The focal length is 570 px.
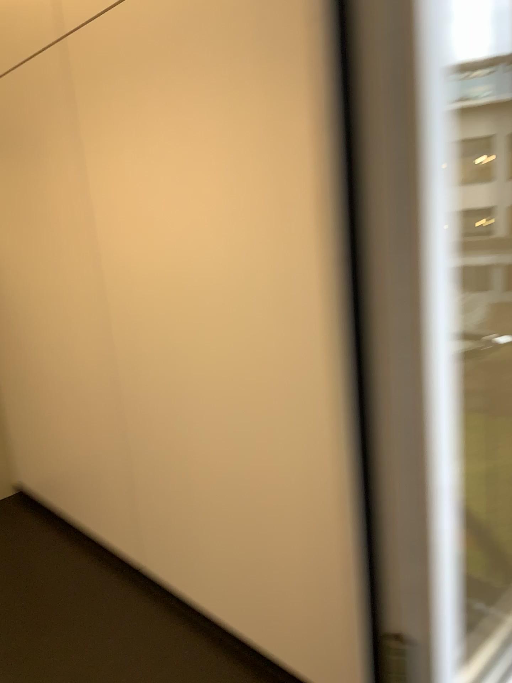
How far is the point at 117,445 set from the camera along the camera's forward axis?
238cm

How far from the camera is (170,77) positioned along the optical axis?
162 centimetres

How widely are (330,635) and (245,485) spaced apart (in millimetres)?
486

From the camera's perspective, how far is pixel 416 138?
391mm

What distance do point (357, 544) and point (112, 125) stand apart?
1.50 metres

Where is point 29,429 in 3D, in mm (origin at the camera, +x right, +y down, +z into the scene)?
(-1241, 526, 3129)

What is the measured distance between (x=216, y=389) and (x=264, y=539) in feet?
1.60

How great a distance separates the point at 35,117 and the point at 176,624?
6.75 feet

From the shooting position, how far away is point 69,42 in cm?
198

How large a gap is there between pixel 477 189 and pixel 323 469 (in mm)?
821

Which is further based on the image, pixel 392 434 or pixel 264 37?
pixel 264 37

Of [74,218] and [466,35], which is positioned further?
[74,218]

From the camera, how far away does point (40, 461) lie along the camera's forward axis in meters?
3.11

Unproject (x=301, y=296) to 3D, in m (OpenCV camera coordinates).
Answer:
(0.12, -0.09, 1.41)

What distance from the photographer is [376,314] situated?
436 mm

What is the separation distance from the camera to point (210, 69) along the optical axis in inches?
59.1

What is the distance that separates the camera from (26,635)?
2146 mm

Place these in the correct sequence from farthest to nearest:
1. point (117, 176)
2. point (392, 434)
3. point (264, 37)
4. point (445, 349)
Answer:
point (117, 176) → point (264, 37) → point (392, 434) → point (445, 349)

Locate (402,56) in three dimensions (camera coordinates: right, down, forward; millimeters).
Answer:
(100, -188, 385)

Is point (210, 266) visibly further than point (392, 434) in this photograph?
Yes

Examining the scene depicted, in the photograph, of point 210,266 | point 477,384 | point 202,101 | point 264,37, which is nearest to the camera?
point 477,384

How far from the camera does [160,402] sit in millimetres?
2049

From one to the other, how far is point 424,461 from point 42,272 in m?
2.40
